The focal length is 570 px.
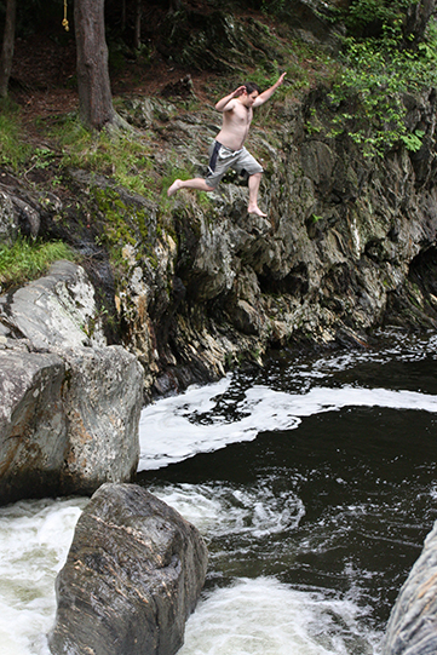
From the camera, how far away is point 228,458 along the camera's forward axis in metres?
6.71

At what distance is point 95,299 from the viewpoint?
758 centimetres

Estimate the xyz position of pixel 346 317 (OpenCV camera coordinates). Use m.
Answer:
(3.08, -0.23, 13.59)

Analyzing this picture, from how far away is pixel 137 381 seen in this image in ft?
19.8

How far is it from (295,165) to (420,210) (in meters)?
5.81

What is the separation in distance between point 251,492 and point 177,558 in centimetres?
226

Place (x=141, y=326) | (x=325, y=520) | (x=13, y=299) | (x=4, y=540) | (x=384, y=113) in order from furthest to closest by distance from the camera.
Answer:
(x=384, y=113), (x=141, y=326), (x=13, y=299), (x=325, y=520), (x=4, y=540)

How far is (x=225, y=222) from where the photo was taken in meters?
10.4

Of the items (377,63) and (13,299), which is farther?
(377,63)

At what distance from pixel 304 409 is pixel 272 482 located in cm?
248

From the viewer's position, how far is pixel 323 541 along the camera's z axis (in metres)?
4.88

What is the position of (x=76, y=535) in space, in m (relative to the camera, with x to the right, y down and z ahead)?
(-0.89, 1.32, 3.61)

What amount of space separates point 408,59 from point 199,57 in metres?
5.53

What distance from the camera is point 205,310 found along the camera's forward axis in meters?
10.4

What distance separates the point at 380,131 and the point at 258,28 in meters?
4.01

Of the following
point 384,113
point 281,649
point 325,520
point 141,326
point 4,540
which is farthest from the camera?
point 384,113

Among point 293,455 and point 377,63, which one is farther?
point 377,63

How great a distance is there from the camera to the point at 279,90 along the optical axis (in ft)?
43.2

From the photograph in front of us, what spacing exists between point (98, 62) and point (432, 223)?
11210 mm

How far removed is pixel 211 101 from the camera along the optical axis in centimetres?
1244

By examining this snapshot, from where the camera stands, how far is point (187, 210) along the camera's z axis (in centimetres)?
961

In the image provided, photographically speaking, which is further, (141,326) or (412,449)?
(141,326)

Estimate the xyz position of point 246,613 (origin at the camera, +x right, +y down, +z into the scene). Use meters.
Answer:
(0.19, 1.97, 3.93)
